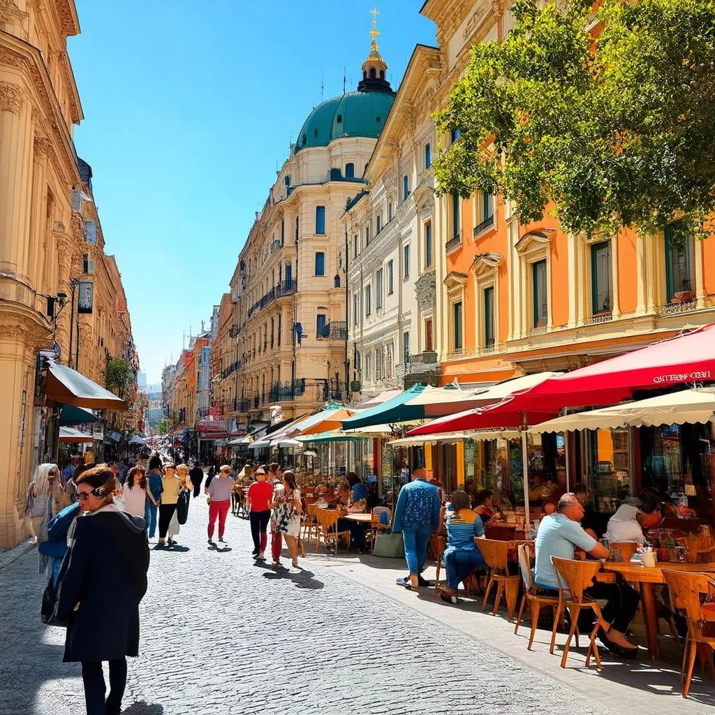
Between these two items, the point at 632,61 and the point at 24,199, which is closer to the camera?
the point at 632,61

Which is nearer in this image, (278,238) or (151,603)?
(151,603)

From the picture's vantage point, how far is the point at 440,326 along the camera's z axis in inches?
1001

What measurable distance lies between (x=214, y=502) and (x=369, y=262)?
837 inches

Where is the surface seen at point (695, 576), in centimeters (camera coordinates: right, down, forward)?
(280, 181, 649)

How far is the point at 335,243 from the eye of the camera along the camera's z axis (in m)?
52.5

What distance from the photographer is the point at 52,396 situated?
2041 cm

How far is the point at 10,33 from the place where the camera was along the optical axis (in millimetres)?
17281

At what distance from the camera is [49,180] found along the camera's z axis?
908 inches

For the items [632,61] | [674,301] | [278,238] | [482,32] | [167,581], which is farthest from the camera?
[278,238]

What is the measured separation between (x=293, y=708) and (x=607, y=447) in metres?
12.1

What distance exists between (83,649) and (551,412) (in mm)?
9407

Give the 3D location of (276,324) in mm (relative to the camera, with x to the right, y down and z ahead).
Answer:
(-5894, -2403, 56750)

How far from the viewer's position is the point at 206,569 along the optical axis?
13.6 metres

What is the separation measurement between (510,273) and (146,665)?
1548 cm

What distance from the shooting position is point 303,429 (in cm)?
2180

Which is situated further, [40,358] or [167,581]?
[40,358]

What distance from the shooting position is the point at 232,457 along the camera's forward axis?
6969 centimetres

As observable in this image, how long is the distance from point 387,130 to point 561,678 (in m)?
27.2

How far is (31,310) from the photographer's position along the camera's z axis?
56.1ft

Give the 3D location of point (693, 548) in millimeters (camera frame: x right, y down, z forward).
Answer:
(3805, 2166, 8883)

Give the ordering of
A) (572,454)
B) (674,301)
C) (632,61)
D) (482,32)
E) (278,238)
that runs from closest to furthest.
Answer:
(632,61) → (674,301) → (572,454) → (482,32) → (278,238)

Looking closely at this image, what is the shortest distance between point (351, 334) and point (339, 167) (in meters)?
17.3
